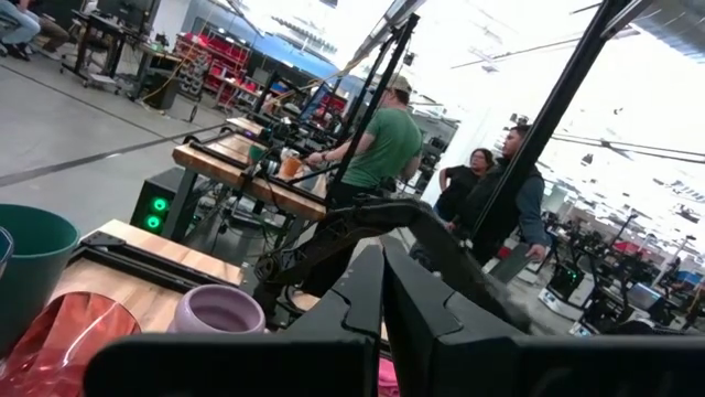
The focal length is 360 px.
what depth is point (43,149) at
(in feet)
~9.1ft

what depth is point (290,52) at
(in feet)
~16.0ft

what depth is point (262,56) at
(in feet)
~16.4ft

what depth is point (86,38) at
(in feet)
~14.8ft

